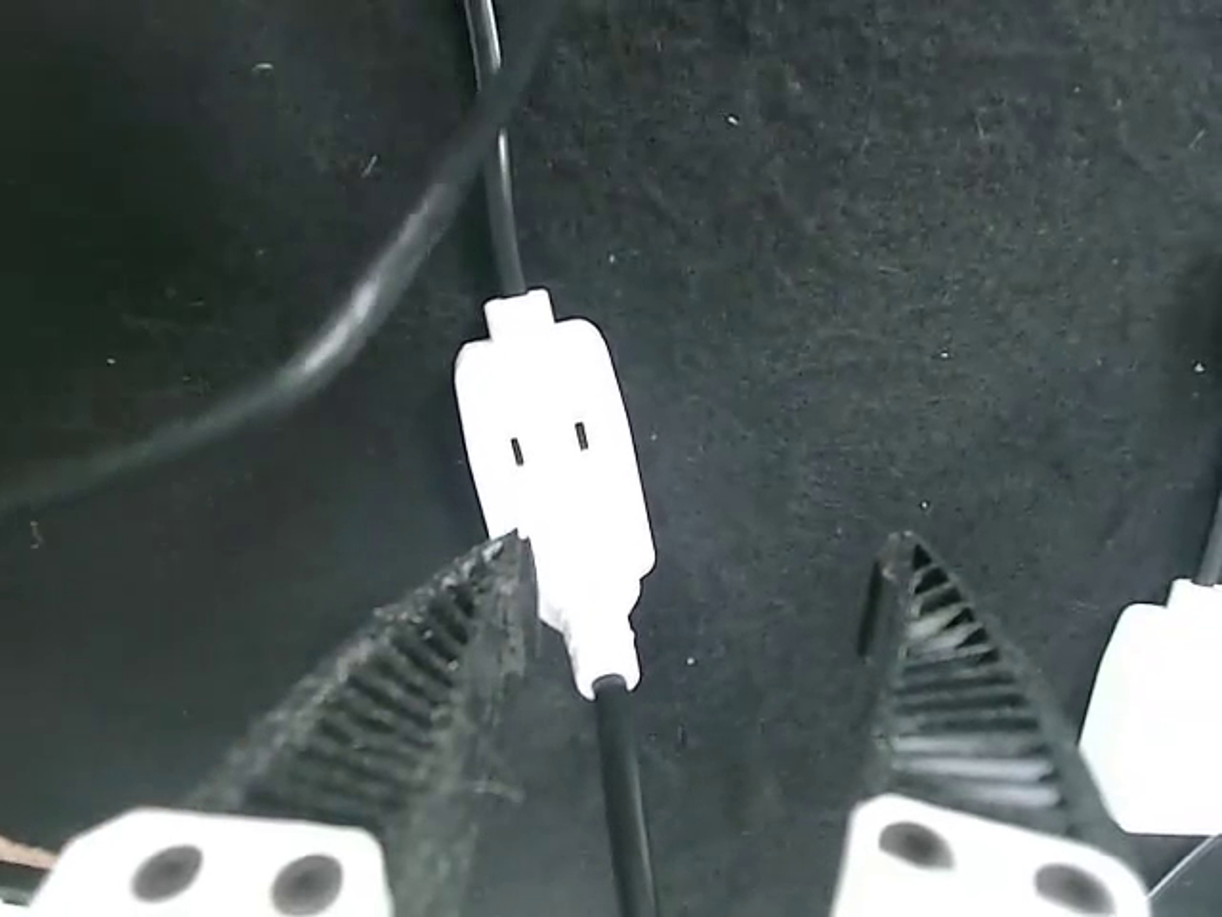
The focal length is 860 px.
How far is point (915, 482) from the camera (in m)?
0.186
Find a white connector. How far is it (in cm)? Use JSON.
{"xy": [1152, 744], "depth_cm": 19.2}
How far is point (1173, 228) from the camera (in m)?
0.178
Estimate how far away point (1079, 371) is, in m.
0.184
